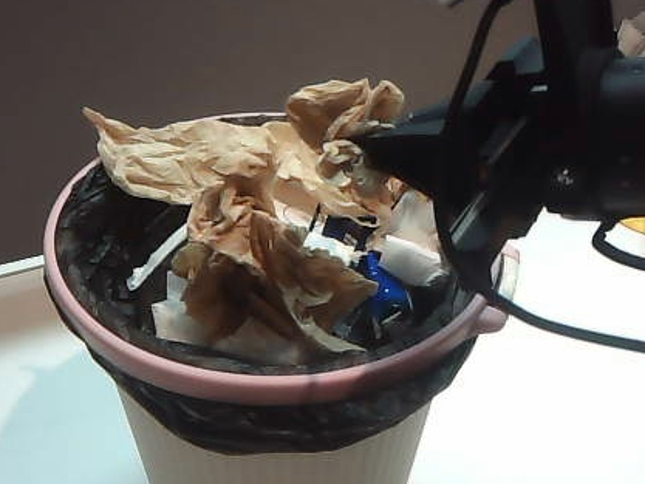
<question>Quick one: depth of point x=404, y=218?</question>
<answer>43cm</answer>
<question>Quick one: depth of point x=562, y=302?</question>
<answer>74cm</answer>
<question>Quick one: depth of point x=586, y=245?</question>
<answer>83cm</answer>
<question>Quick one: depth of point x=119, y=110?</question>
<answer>68cm</answer>
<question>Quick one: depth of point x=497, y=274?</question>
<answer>37cm</answer>
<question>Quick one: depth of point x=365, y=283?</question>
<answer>36cm</answer>
